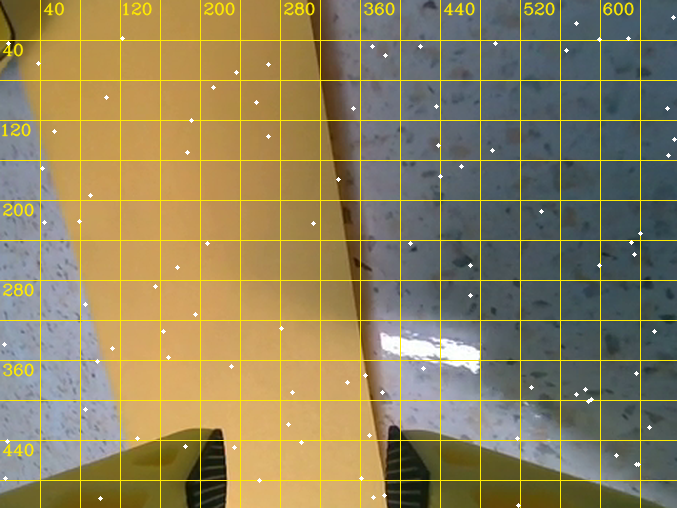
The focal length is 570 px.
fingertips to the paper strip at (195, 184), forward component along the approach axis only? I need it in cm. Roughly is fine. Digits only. 6
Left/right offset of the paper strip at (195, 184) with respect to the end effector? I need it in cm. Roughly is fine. left 3
